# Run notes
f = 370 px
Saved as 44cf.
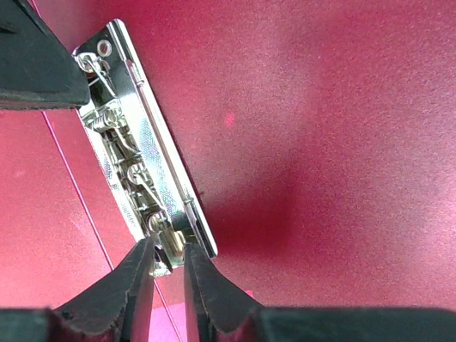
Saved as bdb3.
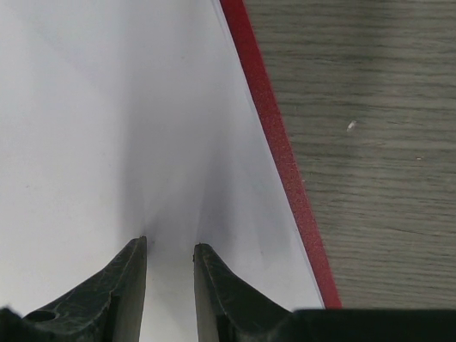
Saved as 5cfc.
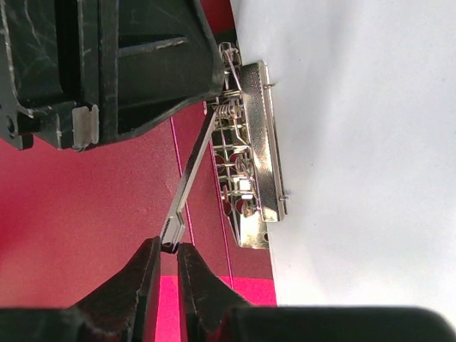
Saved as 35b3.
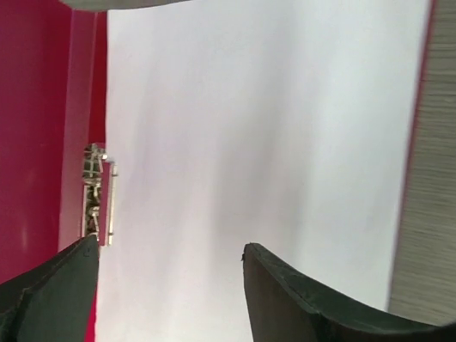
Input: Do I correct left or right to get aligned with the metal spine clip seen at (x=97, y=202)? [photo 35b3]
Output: Left.
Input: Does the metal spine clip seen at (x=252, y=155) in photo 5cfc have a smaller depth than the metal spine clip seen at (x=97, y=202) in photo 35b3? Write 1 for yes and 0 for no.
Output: 1
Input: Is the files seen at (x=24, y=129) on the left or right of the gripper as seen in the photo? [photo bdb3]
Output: Left.
